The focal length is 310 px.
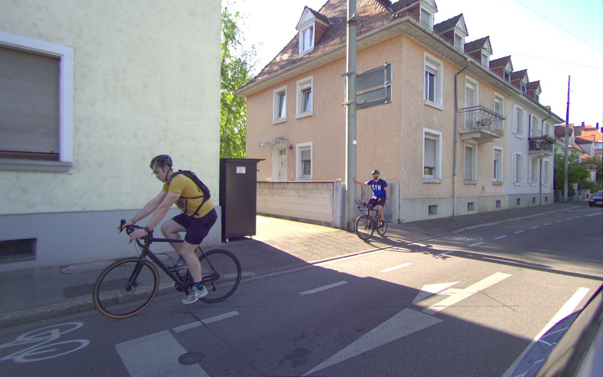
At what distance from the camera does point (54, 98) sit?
17.7 ft

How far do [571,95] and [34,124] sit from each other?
135 feet

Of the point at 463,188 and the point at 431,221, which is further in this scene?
the point at 463,188

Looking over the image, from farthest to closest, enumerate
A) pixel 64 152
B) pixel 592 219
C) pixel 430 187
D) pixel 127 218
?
pixel 592 219, pixel 430 187, pixel 64 152, pixel 127 218

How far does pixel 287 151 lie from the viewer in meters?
17.6

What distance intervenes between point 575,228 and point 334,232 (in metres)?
9.53

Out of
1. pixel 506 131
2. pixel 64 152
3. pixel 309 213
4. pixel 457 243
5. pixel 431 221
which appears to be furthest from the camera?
pixel 506 131

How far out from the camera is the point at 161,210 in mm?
3560

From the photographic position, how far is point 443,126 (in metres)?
14.3

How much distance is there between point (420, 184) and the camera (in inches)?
512

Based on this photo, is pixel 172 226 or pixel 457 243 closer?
pixel 172 226

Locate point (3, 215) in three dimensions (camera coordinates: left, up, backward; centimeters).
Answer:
(456, -46, -483)

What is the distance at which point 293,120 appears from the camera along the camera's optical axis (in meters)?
17.1

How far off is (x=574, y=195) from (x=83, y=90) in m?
44.6

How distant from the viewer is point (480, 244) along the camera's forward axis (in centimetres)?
823

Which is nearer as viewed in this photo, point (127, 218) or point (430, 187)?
point (127, 218)

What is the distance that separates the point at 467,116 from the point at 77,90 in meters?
16.3

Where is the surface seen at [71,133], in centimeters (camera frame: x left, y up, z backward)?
(393, 85, -542)

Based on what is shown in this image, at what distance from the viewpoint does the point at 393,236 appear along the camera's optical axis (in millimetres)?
9132

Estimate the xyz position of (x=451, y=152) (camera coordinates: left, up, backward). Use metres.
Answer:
(-7.34, 1.47, -14.87)

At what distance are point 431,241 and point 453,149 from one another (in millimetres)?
7933

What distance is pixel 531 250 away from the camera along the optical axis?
7.60 metres

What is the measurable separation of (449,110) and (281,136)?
28.4 feet
